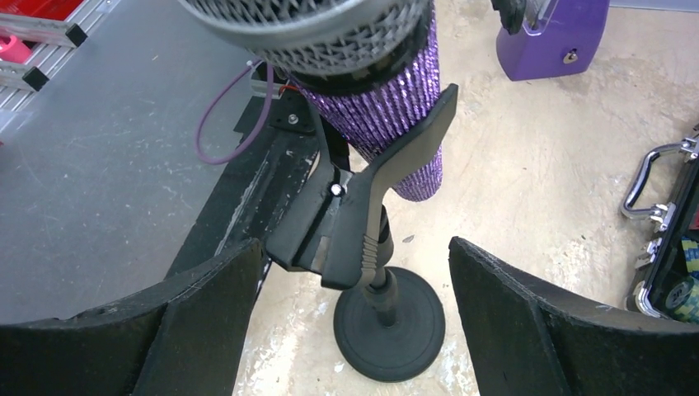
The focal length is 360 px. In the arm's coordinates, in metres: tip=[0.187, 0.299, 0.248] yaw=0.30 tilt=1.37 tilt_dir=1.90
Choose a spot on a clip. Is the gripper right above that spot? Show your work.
Clip: at (362, 214)
Going straight down, the gripper lands at: (351, 266)
Gap right in the picture ≈ 0.007 m
Gap up in the picture ≈ 0.003 m
Picture right, in the arm's axes = (cos(yaw), sin(yaw)) = (cos(0.30), sin(0.30)) = (0.955, 0.296)
Picture up, in the arm's axes = (-sin(yaw), cos(yaw)) = (-0.296, 0.955)
Move = gap right * picture right + gap up * picture up = 0.007 * (0.955, 0.296) + 0.003 * (-0.296, 0.955) = (0.006, 0.005) m
New position = tip + move = (0.187, 0.299) + (0.006, 0.005) = (0.193, 0.304) m
Distance to move = sqrt(0.006^2 + 0.005^2) = 0.008 m
Lined up (within 0.02 m)? 0.008 < 0.02, so yes
